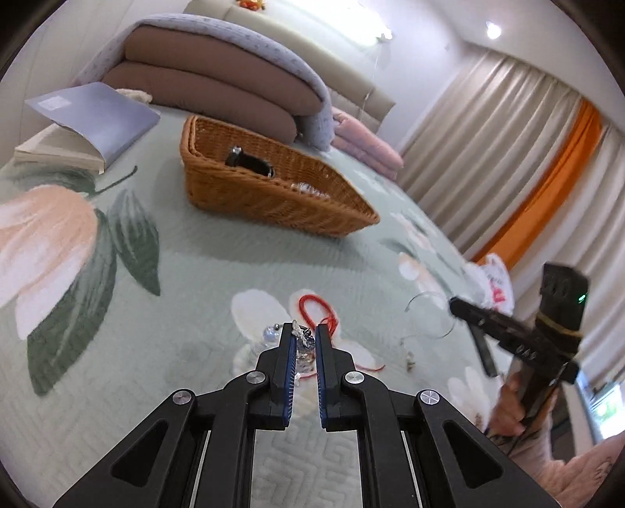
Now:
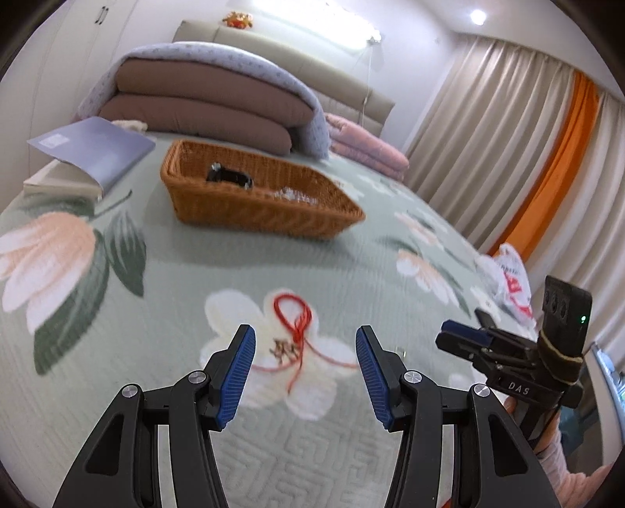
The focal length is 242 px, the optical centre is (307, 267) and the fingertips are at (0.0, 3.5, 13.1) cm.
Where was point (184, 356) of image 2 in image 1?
[213, 367]
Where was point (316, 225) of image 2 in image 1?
[333, 223]
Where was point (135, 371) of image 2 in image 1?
[159, 388]
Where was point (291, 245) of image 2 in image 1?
[309, 243]
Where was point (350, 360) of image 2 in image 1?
[371, 365]
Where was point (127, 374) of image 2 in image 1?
[148, 393]
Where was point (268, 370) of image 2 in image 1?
[302, 377]
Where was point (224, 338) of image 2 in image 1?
[256, 344]
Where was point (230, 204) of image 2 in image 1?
[254, 193]
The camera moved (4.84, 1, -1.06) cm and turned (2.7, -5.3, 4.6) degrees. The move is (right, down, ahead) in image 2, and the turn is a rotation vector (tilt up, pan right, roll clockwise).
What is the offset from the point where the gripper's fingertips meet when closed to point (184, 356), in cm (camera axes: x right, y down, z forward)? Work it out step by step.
Same point in image 1: (213, 367)
Lens distortion: too large to triangulate
Estimated depth ≈ 15.1 cm
Right of the camera ≈ -9.0 cm
Down from the camera ≈ 6.5 cm
From the fingertips = (right, down, depth) - fingertips = (-9.0, 6.5, 15.1) - (0.0, 3.5, 13.1) = (-9.0, 3.0, 2.0) cm
Would closing now pinch that exact spot? no
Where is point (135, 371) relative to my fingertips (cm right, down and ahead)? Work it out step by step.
Same point in image 1: (159, 388)
Lens distortion: too large to triangulate
Estimated depth ≈ 12.3 cm
Right of the camera ≈ -11.8 cm
Down from the camera ≈ 7.1 cm
From the fingertips = (right, down, depth) - fingertips = (-11.8, 7.1, 12.3) - (0.0, 3.5, 13.1) = (-11.8, 3.6, -0.8) cm
Would closing now pinch that exact spot? no
